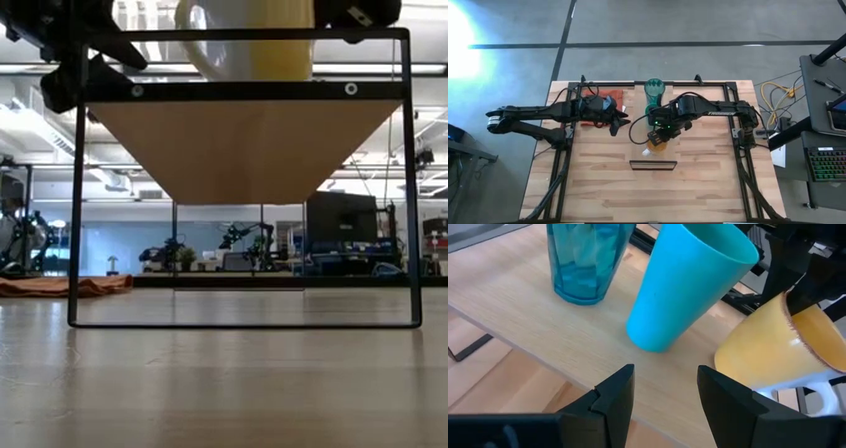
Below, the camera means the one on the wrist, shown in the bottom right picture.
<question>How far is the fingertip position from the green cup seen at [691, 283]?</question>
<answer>My estimate: 7.5 centimeters.</answer>
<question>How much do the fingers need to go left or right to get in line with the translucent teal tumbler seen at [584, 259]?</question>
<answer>Best guess: 7.0 centimeters left.</answer>
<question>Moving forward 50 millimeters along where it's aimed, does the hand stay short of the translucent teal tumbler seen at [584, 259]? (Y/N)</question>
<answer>Y</answer>
